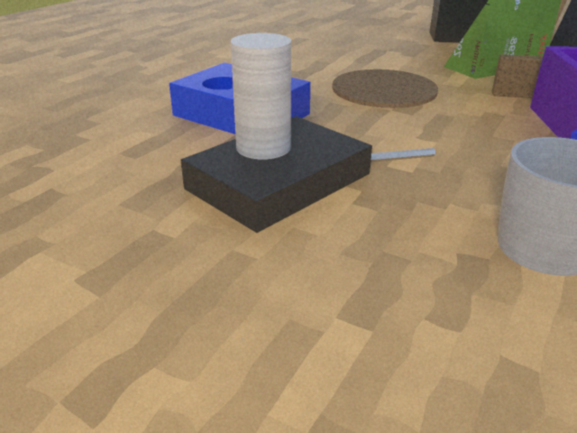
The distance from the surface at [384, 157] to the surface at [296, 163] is 3.2 inches.
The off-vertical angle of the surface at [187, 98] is 0°.
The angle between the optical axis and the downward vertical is 58°.
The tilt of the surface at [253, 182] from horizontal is 0°.
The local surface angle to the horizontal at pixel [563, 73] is 90°.
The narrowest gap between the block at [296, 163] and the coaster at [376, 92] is 4.0 inches.
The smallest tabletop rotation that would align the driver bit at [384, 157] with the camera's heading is 78°.
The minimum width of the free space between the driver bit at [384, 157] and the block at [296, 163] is 0.3 inches.
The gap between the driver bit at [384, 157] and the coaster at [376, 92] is 3.7 inches.
